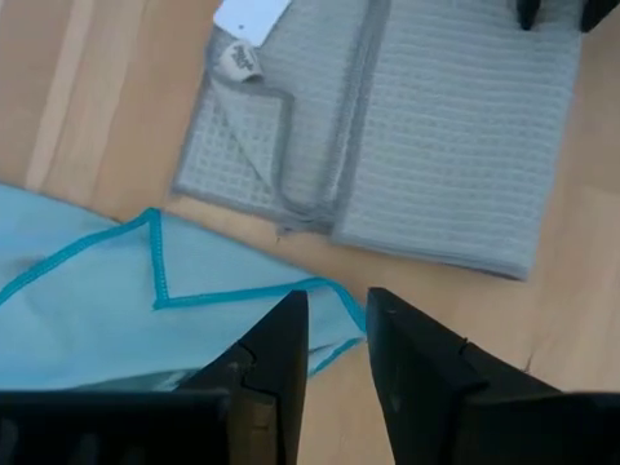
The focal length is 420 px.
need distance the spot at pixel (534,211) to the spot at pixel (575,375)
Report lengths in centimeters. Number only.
9.9
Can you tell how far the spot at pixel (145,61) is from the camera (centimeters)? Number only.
26.0
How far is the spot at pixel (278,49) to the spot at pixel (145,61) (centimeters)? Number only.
8.4
